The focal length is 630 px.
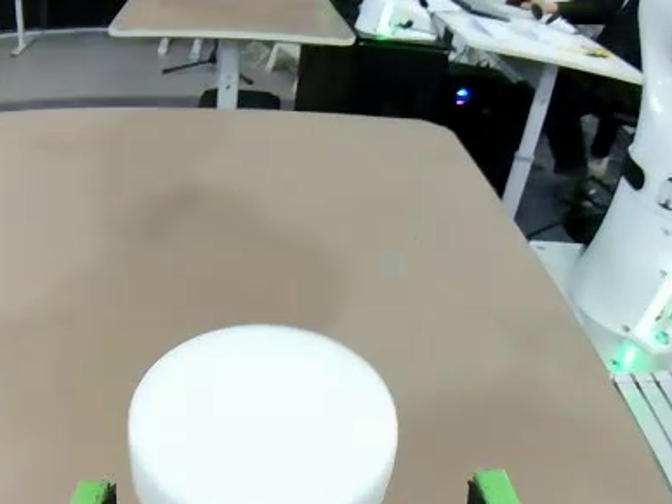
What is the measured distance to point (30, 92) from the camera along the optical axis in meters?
2.896

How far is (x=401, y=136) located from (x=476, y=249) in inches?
8.72

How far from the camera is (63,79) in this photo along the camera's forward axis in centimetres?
309.2

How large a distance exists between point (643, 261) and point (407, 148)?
27.6 centimetres

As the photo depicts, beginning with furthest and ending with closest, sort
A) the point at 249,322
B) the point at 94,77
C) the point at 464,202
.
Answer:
the point at 94,77
the point at 464,202
the point at 249,322

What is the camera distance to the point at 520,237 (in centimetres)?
53.6

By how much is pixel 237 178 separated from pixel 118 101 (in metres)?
2.573

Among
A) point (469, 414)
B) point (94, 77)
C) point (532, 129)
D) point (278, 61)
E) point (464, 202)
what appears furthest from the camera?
point (278, 61)

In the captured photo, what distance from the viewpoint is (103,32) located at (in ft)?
12.809

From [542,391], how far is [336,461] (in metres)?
0.304

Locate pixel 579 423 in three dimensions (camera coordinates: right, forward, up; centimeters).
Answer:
(15.1, 35.8, -10.2)

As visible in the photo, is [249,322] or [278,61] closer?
[249,322]

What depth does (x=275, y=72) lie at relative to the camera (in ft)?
11.148

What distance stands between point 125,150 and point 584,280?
1.675ft

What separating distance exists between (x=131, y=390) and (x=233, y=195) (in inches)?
9.27

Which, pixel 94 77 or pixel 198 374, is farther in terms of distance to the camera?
pixel 94 77

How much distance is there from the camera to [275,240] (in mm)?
480

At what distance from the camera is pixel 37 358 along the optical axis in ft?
1.127

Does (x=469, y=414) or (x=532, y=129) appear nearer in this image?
(x=469, y=414)

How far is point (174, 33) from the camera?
141.2 centimetres

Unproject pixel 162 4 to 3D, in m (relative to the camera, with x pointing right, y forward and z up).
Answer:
(-0.470, 1.621, 0.699)

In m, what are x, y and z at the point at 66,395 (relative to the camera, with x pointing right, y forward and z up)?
(-0.151, 0.324, -0.079)

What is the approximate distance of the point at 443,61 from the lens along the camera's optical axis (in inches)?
65.21
